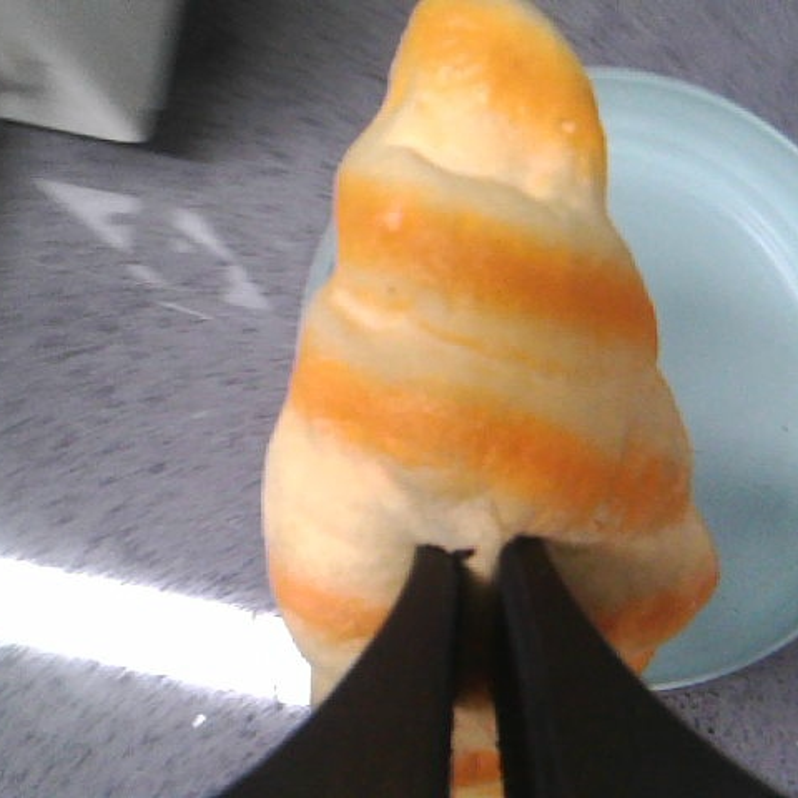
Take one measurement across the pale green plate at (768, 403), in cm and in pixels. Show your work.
Actual size ≈ 17.8 cm
Edge pixels: (742, 109), (790, 642)
Apparent size = √((790 - 742)² + (642 - 109)²) = 535 px
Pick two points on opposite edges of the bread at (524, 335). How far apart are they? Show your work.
Actual size ≈ 5.6 cm
Edge pixels: (298, 356), (655, 323)
Apparent size = √((655 - 298)² + (356 - 323)²) = 359 px
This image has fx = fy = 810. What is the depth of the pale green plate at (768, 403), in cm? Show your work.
Distance = focal length · actual size / apparent size = 810 · 17.8 / 535 = 26.9 cm
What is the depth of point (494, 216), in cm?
11.1
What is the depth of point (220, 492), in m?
0.275
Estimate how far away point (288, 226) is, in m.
0.290
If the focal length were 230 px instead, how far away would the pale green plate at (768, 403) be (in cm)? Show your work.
Distance = focal length · actual size / apparent size = 230 · 17.8 / 535 = 7.7 cm
